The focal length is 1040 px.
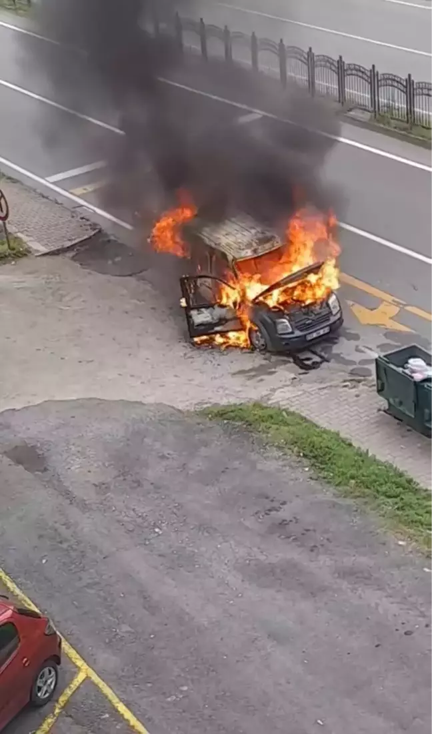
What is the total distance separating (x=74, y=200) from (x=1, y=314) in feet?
17.7

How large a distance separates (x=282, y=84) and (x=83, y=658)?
1795 centimetres

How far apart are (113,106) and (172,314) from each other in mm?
6811

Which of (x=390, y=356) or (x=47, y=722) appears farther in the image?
(x=390, y=356)

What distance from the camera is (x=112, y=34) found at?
2167 cm

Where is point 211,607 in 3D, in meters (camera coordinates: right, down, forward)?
(-0.05, 2.51, 10.79)

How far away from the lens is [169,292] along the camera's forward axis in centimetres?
1825

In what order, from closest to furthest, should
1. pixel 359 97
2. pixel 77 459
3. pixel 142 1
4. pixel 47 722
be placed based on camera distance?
pixel 47 722 < pixel 77 459 < pixel 142 1 < pixel 359 97

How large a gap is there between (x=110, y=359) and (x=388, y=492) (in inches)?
220

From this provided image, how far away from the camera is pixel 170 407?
48.1 ft

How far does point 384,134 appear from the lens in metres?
23.8

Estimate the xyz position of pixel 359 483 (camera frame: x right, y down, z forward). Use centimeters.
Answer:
(173, 142, 1255)

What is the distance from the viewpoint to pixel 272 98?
23.0 meters

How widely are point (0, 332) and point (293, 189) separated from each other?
561cm

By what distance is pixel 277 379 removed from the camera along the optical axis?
603 inches

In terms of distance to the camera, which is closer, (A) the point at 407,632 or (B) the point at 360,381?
(A) the point at 407,632

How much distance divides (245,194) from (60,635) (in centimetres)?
965

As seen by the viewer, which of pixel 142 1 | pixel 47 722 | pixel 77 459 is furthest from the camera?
pixel 142 1

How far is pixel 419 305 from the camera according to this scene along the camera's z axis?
1697 cm

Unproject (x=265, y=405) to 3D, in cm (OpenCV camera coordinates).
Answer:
(70, 54, 1449)

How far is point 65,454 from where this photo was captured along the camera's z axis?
539 inches

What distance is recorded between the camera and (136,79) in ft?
70.7

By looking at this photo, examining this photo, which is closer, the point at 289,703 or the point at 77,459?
the point at 289,703
